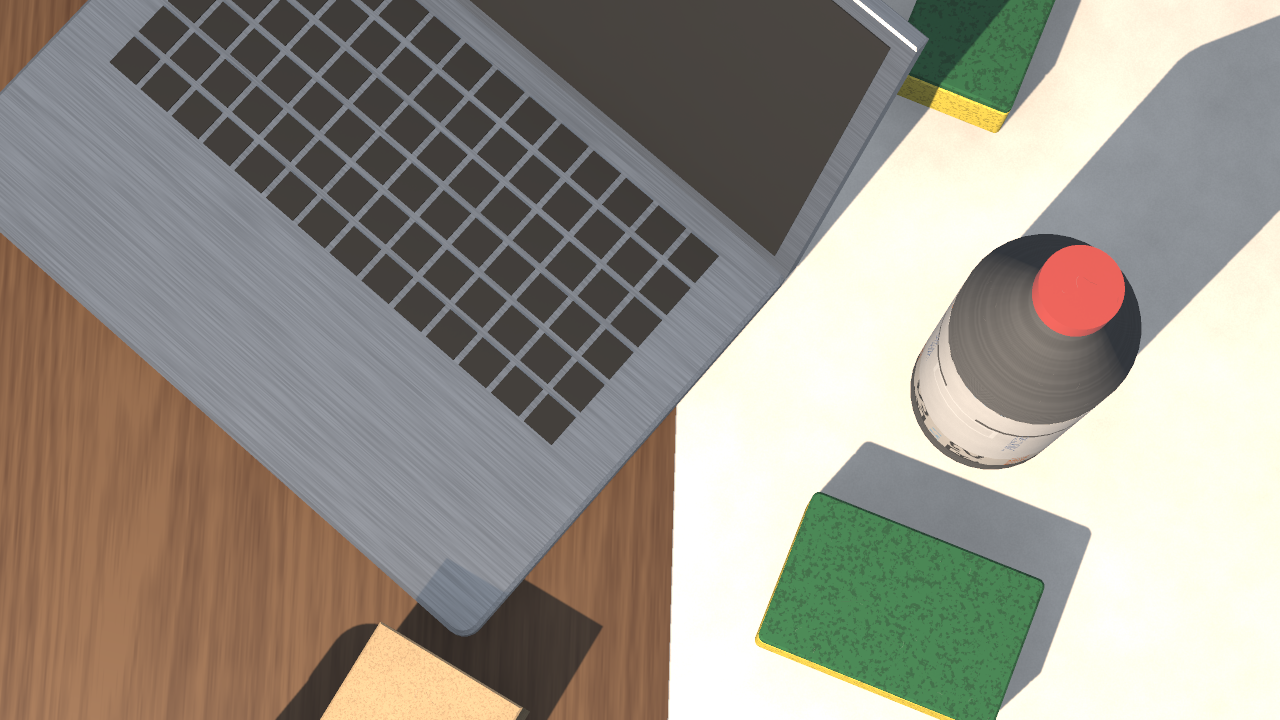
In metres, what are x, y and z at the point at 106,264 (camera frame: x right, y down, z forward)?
(-0.234, -0.042, 0.995)

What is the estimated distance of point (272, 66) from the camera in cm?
101.1

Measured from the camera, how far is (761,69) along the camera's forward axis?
890mm

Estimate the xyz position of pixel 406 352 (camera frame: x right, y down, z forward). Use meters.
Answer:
(-0.102, -0.003, 0.987)

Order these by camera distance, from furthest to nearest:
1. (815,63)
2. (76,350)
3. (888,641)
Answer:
1. (76,350)
2. (888,641)
3. (815,63)

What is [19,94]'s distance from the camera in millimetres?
1009

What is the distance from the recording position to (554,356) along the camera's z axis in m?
0.985

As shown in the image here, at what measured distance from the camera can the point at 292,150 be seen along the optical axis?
100.3 cm

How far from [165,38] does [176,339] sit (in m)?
0.137

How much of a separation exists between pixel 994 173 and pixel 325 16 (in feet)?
1.009

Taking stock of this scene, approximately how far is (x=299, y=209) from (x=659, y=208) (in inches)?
6.24

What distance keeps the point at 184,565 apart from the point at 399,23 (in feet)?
0.846

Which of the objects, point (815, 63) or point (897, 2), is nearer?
point (815, 63)

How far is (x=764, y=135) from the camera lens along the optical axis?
3.026 feet

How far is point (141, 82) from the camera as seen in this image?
1.010 meters

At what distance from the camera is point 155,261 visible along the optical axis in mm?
995

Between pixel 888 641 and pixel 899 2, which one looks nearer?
pixel 888 641
